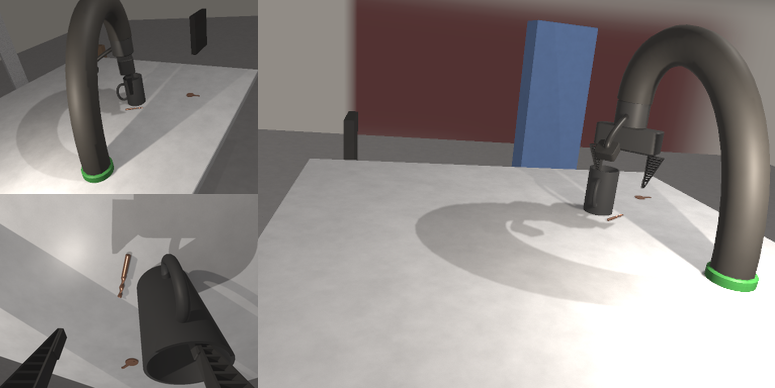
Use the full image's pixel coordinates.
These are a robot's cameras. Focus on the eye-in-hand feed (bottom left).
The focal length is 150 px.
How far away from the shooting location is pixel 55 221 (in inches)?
6.17

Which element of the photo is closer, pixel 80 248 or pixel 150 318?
pixel 150 318

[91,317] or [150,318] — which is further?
[91,317]

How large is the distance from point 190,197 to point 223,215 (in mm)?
41

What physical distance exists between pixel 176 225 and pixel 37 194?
0.143m

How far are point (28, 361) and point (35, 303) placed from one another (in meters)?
0.152

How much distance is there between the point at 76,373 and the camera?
0.375 metres

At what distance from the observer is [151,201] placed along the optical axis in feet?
0.481

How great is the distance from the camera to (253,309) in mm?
239

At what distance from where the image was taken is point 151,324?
0.428ft

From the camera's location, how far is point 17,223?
0.158 meters

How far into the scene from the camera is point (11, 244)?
0.564ft

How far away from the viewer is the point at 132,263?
0.618 ft

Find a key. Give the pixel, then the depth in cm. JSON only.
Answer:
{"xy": [130, 362], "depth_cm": 33.6}

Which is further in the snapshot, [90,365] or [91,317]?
[90,365]

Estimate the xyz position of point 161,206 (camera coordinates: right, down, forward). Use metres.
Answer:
(0.032, -0.085, 0.149)

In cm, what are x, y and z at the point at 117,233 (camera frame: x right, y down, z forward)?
(-1.3, -6.4, 16.5)

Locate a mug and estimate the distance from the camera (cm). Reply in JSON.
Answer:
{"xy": [173, 328], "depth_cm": 11.5}

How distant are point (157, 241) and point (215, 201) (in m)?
0.065
